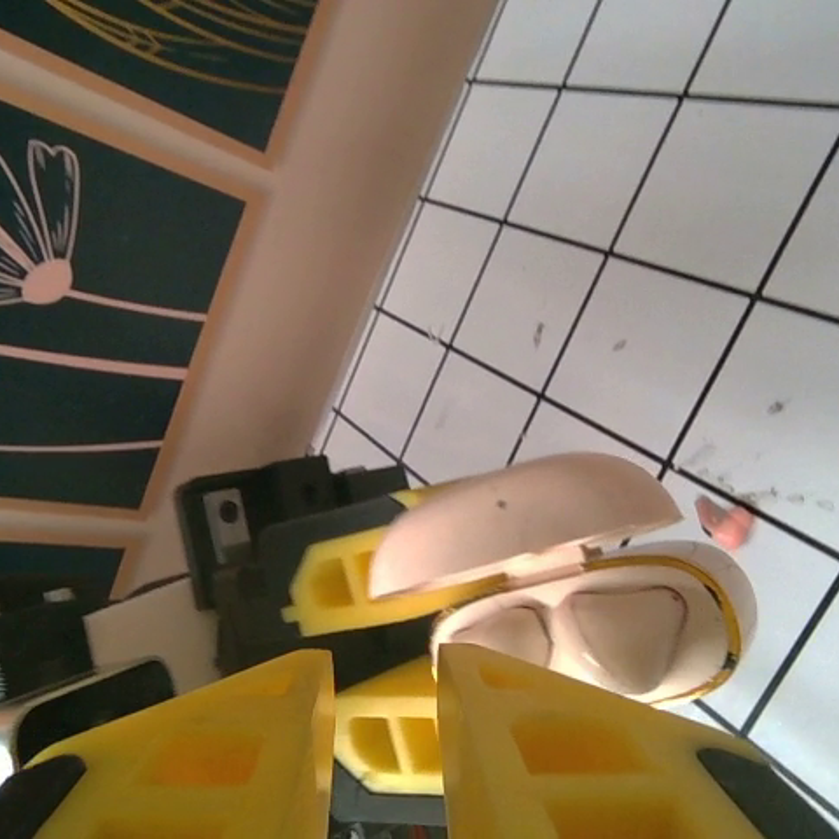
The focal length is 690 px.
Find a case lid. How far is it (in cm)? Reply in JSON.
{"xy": [549, 506], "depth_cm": 9.6}
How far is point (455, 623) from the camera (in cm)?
11.7
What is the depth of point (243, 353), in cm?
65.2
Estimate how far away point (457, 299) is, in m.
0.54
